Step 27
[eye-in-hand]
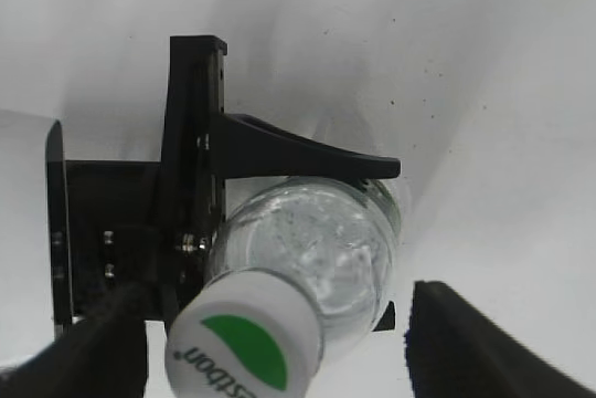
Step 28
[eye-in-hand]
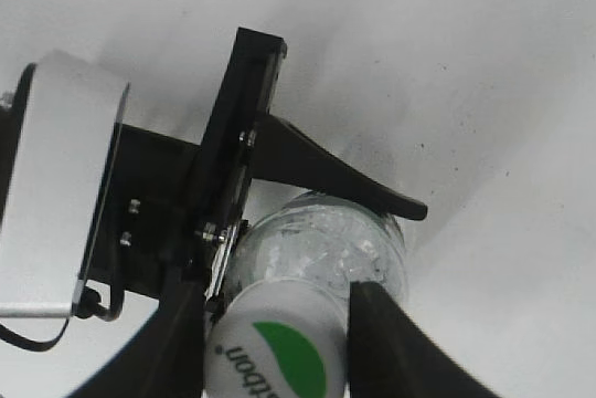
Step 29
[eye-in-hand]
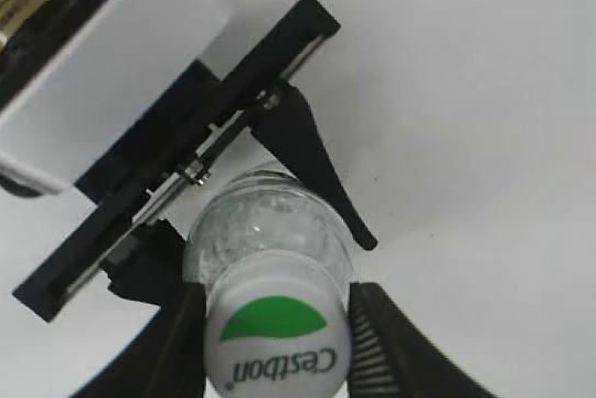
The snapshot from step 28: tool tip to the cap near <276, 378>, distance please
1.8 cm.
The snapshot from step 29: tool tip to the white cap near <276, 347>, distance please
1.6 cm.
